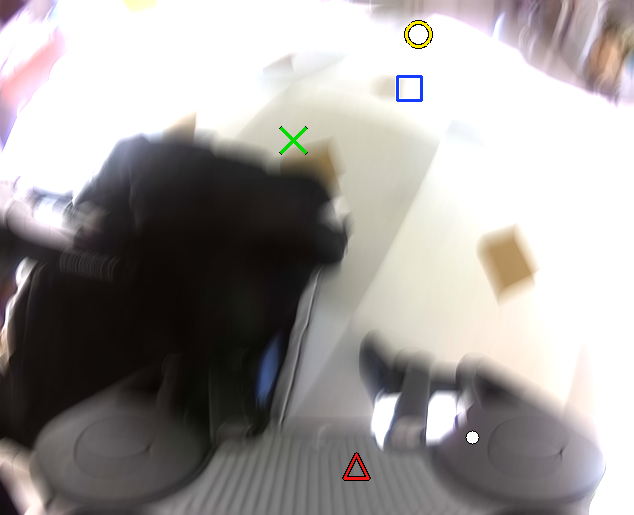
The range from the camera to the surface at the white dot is 0.051 meters.
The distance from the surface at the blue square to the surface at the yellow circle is 0.262 meters.
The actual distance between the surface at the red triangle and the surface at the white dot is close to 0.027 meters.
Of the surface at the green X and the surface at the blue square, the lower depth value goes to the surface at the green X.
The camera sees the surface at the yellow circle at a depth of 0.398 meters.
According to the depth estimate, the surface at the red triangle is 0.047 meters from the camera.
